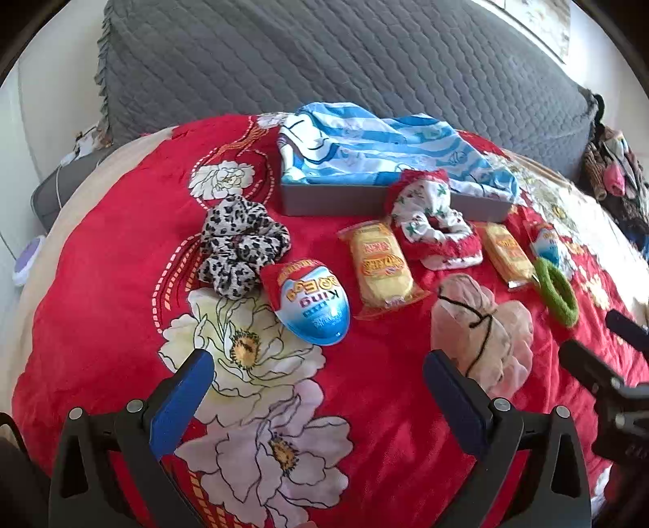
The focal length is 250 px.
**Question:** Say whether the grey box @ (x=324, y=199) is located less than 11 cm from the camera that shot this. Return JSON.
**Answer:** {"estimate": false}

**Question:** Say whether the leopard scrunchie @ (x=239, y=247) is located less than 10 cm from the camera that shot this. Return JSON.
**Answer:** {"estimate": false}

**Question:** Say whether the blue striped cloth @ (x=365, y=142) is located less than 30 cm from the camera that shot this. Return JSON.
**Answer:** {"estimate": false}

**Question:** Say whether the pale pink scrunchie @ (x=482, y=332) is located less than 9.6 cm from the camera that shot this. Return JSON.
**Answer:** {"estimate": false}

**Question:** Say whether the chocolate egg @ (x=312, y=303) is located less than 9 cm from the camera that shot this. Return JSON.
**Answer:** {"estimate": false}

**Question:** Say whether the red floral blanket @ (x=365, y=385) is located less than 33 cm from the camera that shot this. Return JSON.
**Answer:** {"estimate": true}

